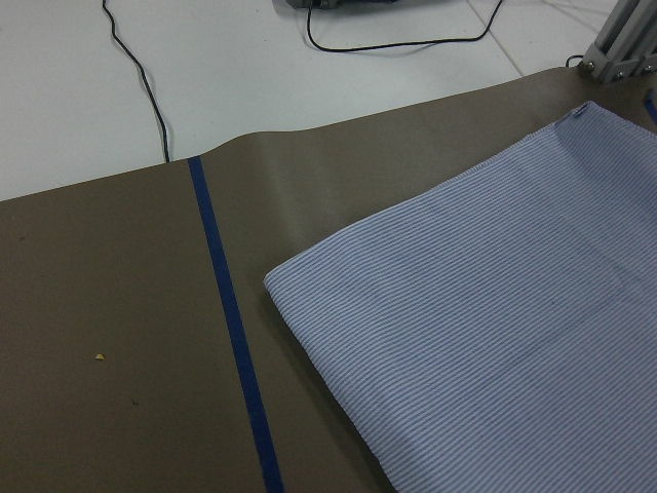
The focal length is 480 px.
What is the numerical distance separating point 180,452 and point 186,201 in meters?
0.180

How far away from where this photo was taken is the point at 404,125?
41.1 centimetres

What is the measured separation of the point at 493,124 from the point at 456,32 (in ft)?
0.928

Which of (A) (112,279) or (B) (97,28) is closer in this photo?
(A) (112,279)

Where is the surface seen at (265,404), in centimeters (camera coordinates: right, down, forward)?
(-4.0, 9.7, 29.8)

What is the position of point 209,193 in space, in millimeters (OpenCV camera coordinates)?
(-93, -43, 372)

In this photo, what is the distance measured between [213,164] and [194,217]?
5.0cm

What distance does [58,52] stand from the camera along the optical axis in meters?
0.594

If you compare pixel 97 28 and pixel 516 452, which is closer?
pixel 516 452

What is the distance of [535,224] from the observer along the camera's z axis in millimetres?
366

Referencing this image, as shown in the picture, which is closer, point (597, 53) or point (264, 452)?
point (264, 452)

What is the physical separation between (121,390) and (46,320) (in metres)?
0.075

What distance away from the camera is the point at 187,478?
0.277m

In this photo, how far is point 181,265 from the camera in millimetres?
343

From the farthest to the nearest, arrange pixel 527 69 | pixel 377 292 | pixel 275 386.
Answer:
pixel 527 69 > pixel 377 292 > pixel 275 386

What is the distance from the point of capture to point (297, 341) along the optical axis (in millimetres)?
318

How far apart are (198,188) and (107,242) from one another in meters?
0.078

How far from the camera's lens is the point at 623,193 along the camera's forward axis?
375 mm

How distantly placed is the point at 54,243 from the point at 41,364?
0.090 m

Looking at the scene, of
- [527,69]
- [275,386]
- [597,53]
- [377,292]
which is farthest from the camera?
[527,69]

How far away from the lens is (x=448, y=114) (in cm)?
41.8

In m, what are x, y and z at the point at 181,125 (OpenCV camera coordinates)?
(-0.167, -0.140, 0.541)

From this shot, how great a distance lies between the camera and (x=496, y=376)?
308 millimetres
